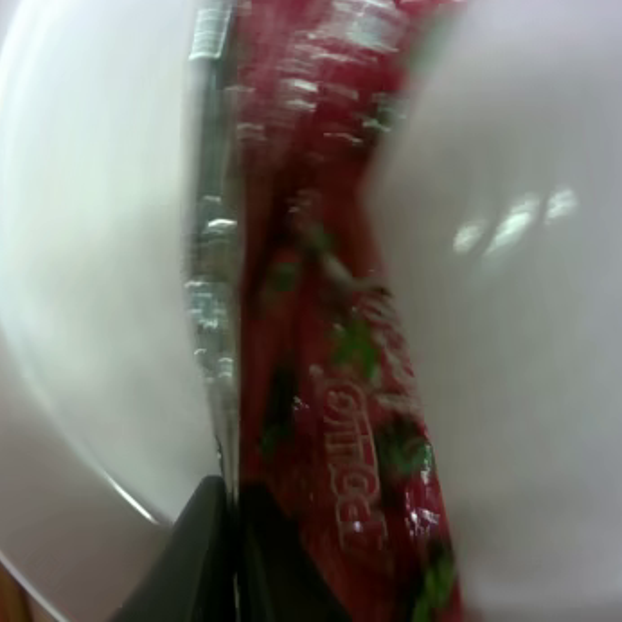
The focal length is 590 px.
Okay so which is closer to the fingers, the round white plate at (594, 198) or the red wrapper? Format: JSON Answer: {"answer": "red wrapper"}
